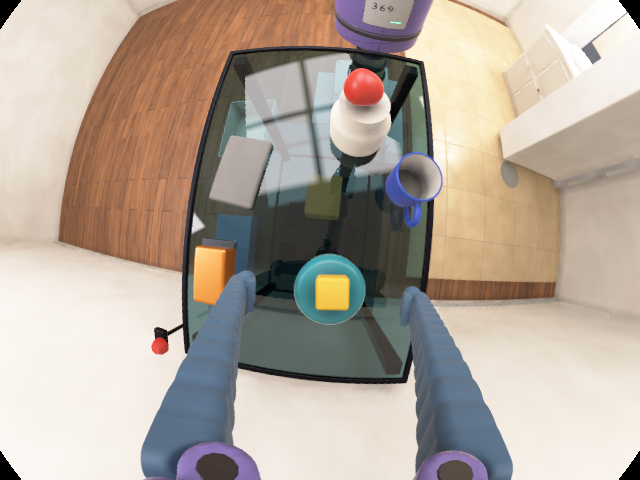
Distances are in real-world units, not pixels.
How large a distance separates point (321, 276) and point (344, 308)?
54 millimetres

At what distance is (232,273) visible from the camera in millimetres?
368

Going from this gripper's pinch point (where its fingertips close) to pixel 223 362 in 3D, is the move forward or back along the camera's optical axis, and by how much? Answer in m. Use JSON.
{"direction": "back", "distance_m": 0.210}

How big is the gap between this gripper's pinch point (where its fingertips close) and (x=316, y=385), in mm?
250

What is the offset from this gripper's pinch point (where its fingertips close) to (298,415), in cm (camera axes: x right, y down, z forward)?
(-4.7, 21.8, 1.4)

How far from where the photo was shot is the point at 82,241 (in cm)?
131.2

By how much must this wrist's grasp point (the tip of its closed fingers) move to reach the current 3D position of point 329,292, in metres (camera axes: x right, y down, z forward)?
(0.001, -0.007, 0.003)

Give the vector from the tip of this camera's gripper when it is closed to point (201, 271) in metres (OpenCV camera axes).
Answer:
(-0.202, -0.025, 0.043)

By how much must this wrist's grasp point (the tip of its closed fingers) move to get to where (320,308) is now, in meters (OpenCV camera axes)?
(-0.011, 0.016, 0.003)

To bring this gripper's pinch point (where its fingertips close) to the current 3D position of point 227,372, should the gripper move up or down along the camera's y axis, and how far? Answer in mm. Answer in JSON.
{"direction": "up", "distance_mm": 22}

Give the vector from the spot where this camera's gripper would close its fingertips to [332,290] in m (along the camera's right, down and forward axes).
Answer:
(0.005, -0.009, 0.003)

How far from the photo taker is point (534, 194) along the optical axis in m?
1.192

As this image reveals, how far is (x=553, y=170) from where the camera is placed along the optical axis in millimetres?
1014

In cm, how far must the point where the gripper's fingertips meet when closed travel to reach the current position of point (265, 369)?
22.4

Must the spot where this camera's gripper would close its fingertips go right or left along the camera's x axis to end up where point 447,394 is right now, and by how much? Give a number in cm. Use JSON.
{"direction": "right", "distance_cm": 3.8}

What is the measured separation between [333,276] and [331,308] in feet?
0.144

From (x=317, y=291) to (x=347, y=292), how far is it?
1.55 inches

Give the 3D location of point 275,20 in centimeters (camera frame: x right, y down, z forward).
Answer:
(-37.3, -184.0, 128.6)

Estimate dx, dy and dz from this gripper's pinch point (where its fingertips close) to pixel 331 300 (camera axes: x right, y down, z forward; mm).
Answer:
(4, 4, 3)

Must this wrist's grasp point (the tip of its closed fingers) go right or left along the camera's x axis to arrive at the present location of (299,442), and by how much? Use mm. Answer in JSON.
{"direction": "left", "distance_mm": 41}
